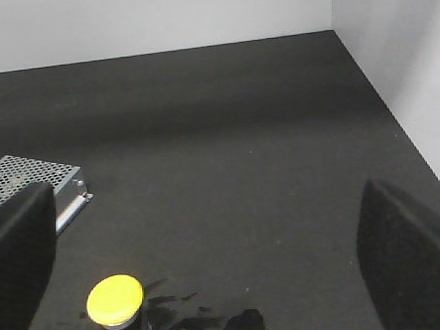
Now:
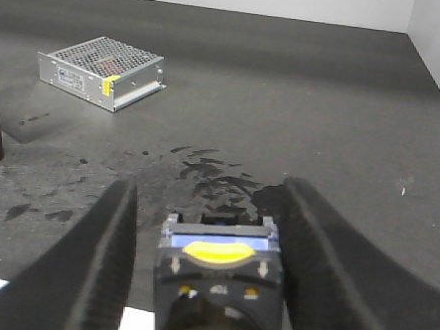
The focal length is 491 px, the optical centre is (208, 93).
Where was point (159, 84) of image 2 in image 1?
[84, 197]
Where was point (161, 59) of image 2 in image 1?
[77, 169]
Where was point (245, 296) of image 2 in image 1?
out of view
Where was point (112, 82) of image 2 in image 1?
hidden
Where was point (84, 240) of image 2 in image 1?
on the gripper
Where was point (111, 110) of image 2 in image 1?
hidden
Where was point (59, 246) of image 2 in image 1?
on the gripper
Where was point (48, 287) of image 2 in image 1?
on the gripper
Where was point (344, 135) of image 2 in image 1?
[299, 204]
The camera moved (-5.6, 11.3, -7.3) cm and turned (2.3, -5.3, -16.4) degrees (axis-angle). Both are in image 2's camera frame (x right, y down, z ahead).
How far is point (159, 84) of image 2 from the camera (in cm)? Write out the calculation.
In image 1: (84, 197)
Lens distortion: small
Corrected for the turn = (84, 197) rotated by (-2.3, 5.3, 16.4) degrees = (103, 183)
Disparity in y = 183 - 84 = 99 px
Pixels from centre = 183 - 93 = 90 px
Depth = (focal length × move down - pixels from centre × move ahead) / disparity = (491 × 11.3 - 90 × (-7.3)) / 99 = (5548.3 - (-657)) / 99 = 6205.3 / 99 = 62.7 cm
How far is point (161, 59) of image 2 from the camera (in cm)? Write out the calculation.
In image 1: (77, 169)
Lens distortion: small
Corrected for the turn = (77, 169) rotated by (-2.3, 5.3, 16.4) degrees = (105, 154)
Disparity in y = 154 - 59 = 95 px
Pixels from centre = 154 - 93 = 61 px
Depth = (focal length × move down - pixels from centre × move ahead) / disparity = (491 × 11.3 - 61 × (-7.3)) / 95 = (5548.3 - (-445.3)) / 95 = 5993.6 / 95 = 63.1 cm
